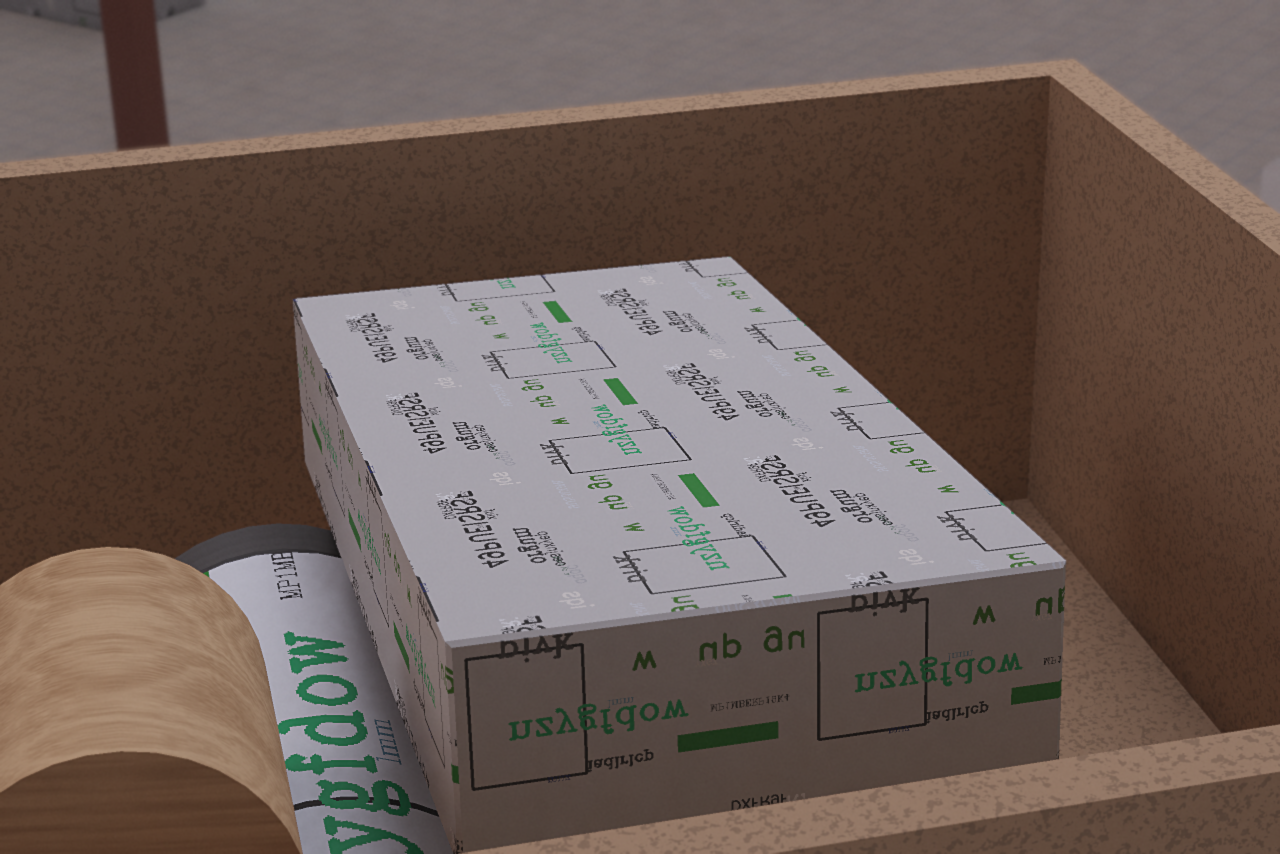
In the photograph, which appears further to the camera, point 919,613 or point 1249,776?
point 919,613

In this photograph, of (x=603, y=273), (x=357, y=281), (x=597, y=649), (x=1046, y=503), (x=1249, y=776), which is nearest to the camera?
(x=1249, y=776)

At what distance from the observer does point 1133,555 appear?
588 millimetres

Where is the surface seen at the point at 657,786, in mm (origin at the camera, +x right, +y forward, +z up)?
(3, 380, -55)

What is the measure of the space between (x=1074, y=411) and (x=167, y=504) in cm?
22.5

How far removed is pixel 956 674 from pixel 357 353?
16.2 centimetres

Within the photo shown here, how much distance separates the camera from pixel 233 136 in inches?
129.80

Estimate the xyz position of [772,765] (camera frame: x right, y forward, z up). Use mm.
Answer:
(21, 384, -53)

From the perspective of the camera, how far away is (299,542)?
1.637 ft

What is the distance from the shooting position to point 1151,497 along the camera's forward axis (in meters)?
0.573

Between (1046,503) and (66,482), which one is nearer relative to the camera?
(66,482)

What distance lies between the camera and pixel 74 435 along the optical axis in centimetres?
58.2

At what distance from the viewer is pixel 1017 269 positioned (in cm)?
62.3

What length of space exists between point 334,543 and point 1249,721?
0.202 meters

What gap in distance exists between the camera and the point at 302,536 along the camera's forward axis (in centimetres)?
50.2

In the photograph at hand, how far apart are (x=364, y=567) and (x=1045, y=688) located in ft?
0.436

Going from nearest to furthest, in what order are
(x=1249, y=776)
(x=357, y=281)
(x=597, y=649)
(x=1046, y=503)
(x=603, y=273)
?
1. (x=1249, y=776)
2. (x=597, y=649)
3. (x=603, y=273)
4. (x=357, y=281)
5. (x=1046, y=503)

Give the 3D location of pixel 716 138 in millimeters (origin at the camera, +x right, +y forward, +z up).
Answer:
(18, 589, 69)

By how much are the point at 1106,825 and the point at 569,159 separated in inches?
11.41

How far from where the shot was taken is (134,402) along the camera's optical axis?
582 millimetres

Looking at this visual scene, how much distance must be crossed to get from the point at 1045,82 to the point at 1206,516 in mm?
122

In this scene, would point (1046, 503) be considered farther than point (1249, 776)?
Yes

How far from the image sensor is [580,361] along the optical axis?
487 mm
